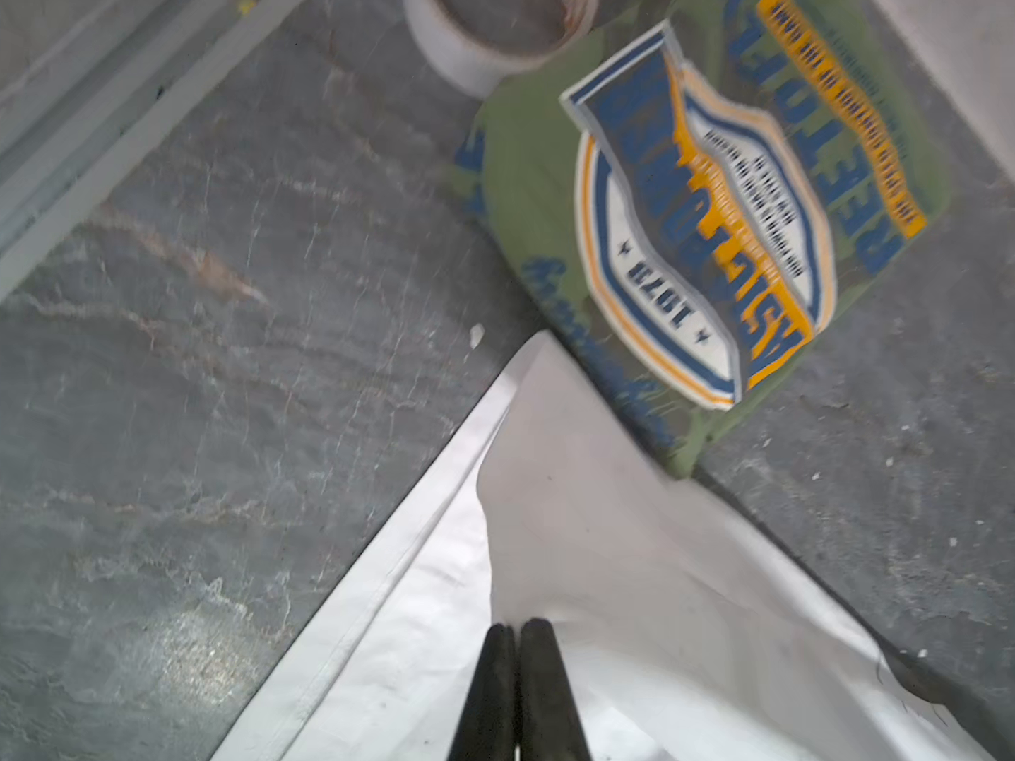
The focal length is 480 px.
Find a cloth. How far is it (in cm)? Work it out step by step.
Location: (698, 179)
Endpoints: (609, 23), (824, 329)
Span in the image = √((824 - 609)² + (329 - 23)²) = 374 px
True span ≈ 16.9 cm
Depth = focal length · true span / span in the image = 480 · 16.9 / 374 = 21.7 cm
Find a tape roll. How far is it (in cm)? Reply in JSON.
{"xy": [472, 63], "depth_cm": 21.4}
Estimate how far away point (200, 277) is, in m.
0.199
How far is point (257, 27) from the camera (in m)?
0.211
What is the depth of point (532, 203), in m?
0.196
